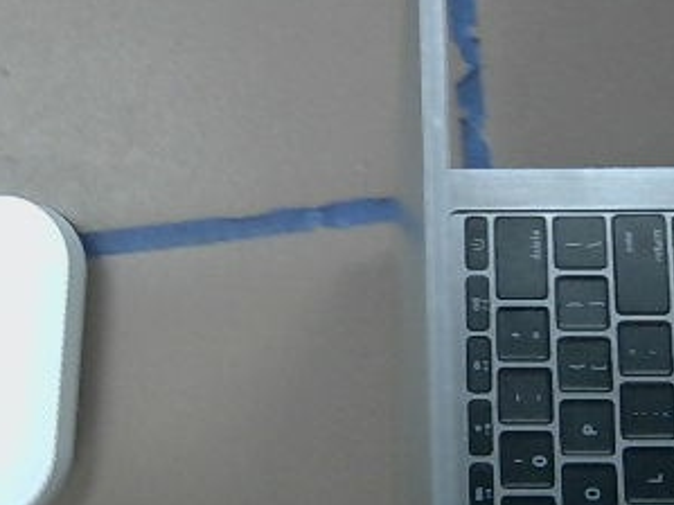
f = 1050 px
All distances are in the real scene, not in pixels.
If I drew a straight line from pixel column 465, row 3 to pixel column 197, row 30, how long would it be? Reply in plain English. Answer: Looks like 0.105 metres.
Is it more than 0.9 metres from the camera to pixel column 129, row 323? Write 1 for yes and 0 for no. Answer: 0
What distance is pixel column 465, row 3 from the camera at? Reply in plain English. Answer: It's about 0.381 metres away.
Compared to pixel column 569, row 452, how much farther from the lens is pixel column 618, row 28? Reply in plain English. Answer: Looks like 0.063 metres.
